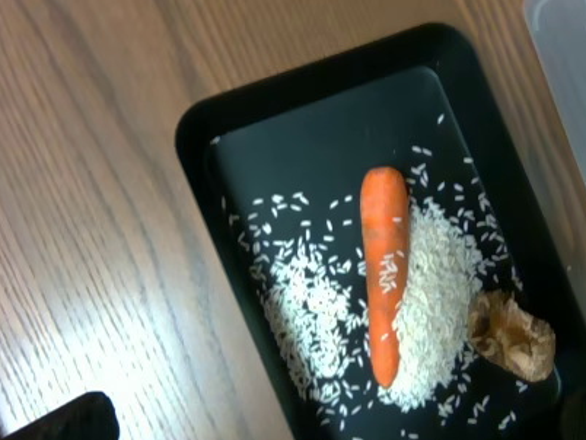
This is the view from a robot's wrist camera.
Regarding the picture, is the carrot down or up from the black tray at pixel [333, 120]?
=> down
Tell me if the gripper is on the right or left side of the carrot as shown in the photo.
=> left
